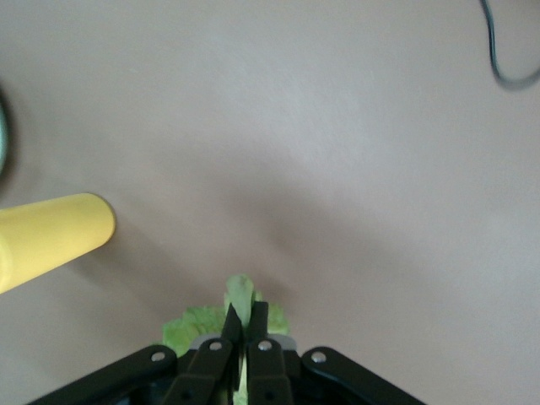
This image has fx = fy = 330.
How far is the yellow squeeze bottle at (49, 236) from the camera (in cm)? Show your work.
Physical span ~ 5.9 cm
Endpoints: (33, 203), (62, 264)
Apparent span = sqrt((62 - 33)**2 + (264 - 203)**2) = 68 px
Depth = focal length * physical span / apparent span = 330 * 5.9 / 68 = 28.6 cm
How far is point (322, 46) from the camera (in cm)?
32.3
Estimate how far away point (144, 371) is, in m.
0.102
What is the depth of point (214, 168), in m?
0.348
